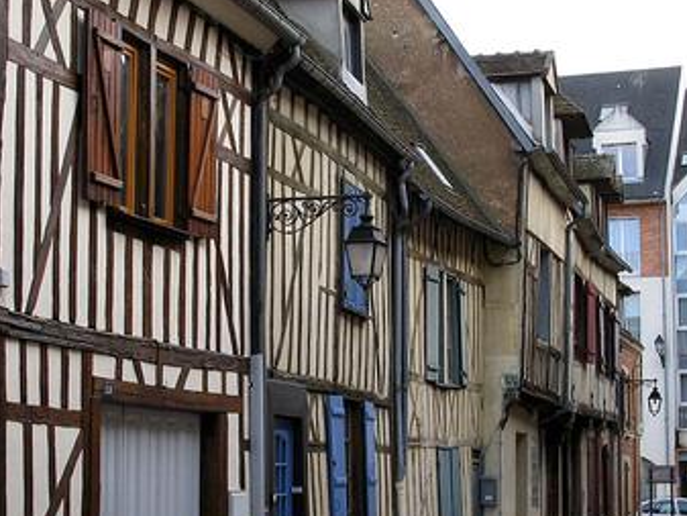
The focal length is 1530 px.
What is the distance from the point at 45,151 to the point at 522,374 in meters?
13.4

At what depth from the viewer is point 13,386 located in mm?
8960

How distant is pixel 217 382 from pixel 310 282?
2.55 meters

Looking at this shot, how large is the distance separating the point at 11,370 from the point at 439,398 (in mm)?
10724

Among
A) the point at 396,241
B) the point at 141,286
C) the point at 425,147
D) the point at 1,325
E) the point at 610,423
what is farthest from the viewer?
the point at 610,423

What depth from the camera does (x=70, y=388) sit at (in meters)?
9.55

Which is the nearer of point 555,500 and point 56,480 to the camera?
point 56,480

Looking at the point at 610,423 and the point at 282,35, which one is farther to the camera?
the point at 610,423

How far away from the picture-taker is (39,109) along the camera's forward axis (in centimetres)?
931

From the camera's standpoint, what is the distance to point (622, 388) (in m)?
34.6

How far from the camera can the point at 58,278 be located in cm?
942

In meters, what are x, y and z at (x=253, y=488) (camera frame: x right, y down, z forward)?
(-0.72, 1.85, 12.28)

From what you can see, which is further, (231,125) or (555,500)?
(555,500)

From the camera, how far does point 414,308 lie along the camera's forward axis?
17898 mm

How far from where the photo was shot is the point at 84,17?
32.4 feet

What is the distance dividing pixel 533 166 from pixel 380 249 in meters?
10.4

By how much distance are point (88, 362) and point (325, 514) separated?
17.1 feet

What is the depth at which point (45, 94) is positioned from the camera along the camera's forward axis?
30.8ft

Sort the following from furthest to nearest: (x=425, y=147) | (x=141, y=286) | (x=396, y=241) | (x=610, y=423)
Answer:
(x=610, y=423), (x=425, y=147), (x=396, y=241), (x=141, y=286)

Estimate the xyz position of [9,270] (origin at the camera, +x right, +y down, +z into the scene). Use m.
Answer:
(-1.94, 0.07, 8.86)

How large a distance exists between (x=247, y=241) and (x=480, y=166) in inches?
394

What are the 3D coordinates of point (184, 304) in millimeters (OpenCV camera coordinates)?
(-1166, 344, 11206)

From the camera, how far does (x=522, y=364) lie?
2180 cm
